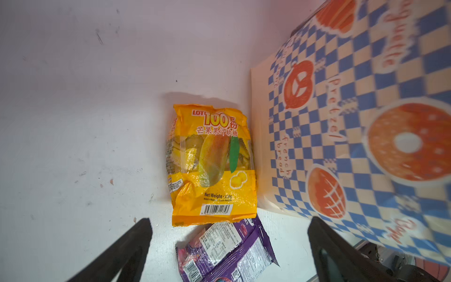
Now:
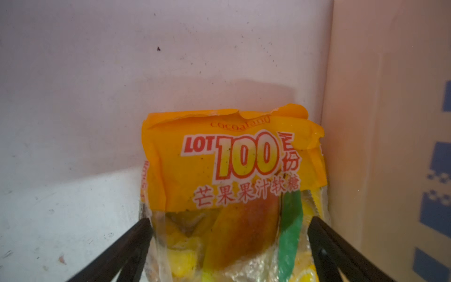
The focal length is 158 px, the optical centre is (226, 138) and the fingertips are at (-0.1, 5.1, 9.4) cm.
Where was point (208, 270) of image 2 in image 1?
[201, 157]
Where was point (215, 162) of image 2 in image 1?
[204, 119]
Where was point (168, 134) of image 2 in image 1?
[185, 108]
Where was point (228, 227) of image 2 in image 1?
[209, 142]
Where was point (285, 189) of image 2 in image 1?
[231, 134]
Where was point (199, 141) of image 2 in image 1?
[198, 112]
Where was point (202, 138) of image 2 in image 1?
[199, 111]
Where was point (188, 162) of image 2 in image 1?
[194, 117]
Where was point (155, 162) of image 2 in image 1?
[180, 116]
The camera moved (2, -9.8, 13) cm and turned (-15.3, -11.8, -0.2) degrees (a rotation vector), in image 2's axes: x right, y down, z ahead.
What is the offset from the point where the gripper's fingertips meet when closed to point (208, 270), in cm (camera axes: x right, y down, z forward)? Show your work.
Same point in image 1: (201, 157)
Lens distortion: small
Without the rotation = (201, 157) rotated by (15.3, 11.8, 0.2) degrees = (234, 114)
Disparity in y = 114 - 270 = -156 px
Pixels from centre = 114 - 138 = -24 px
Depth = (focal length * move down - pixels from centre * move ahead) / disparity = (158 * (-9.8) - (-24) * 13) / (-156) = (-1548.4 - (-312)) / (-156) = -1236.4 / (-156) = 7.9 cm
Right of the camera: about -0.9 cm
Down from the camera: about 6.3 cm
From the fingertips = (right, down, depth) - fingertips = (-0.9, 6.3, 7.9) - (-0.1, 5.1, 9.4) = (-0.8, 1.2, -1.5) cm
If I closed now, would that point be between the fingertips? yes
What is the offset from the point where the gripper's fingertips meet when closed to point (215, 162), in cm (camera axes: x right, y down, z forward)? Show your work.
Same point in image 1: (204, 119)
Lens distortion: small
Without the rotation = (204, 119) rotated by (15.3, 11.8, 0.2) degrees = (237, 74)
Disparity in y = 74 - 162 = -88 px
Pixels from centre = 74 - 138 = -64 px
Depth = (focal length * move down - pixels from centre * move ahead) / disparity = (158 * (-9.8) - (-64) * 13) / (-88) = (-1548.4 - (-832)) / (-88) = -716.4 / (-88) = 8.1 cm
Right of the camera = (x - centre x) * depth / focal length = (215 - 226) * 8.1 / 158 = -0.6 cm
Down from the camera = (y - centre y) * depth / focal length = (162 - 138) * 8.1 / 158 = 1.2 cm
From the fingertips = (right, down, depth) - fingertips = (-0.6, 1.2, 8.1) - (-0.1, 5.1, 9.4) = (-0.5, -3.9, -1.3) cm
If I closed now, would that point be between the fingertips? no
